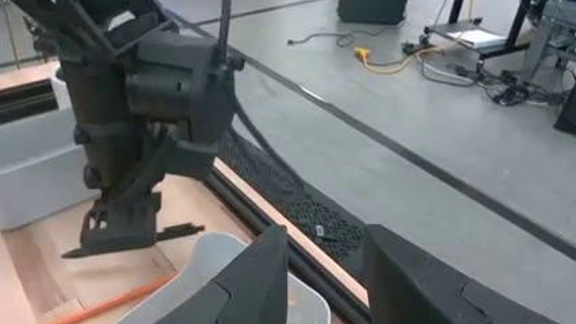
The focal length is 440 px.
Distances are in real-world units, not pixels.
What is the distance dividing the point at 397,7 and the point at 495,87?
113.9cm

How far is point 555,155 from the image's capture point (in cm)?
220.9

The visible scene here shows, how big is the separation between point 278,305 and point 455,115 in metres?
2.60

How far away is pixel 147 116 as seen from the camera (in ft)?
1.06

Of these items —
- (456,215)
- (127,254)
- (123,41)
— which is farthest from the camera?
(456,215)

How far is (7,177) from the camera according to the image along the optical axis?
1.445 feet

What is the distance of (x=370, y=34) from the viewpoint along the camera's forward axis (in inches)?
135.41

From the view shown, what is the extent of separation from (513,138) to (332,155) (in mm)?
1004

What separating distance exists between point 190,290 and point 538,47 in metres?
2.98

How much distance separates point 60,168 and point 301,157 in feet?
5.39

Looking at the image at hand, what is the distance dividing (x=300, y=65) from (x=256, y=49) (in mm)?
376

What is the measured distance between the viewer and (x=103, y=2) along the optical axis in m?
0.29

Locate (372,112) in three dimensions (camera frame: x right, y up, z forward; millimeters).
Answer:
(477, 276, 2470)

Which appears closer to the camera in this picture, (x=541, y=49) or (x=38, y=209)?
(x=38, y=209)

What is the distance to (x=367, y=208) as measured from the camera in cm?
181.5

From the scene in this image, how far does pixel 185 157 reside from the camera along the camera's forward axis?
354 mm

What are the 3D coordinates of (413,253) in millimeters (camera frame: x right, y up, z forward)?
(25, -18, 87)

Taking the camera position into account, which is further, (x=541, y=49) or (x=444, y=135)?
(x=541, y=49)

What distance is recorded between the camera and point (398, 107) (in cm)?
253.0

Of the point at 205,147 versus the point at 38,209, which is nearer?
the point at 205,147

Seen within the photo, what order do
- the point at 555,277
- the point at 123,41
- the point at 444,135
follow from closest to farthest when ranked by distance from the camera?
1. the point at 123,41
2. the point at 555,277
3. the point at 444,135

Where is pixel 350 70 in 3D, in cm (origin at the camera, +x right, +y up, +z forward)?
(40.6, 59.5, 288.0)

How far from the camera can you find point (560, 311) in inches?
57.29
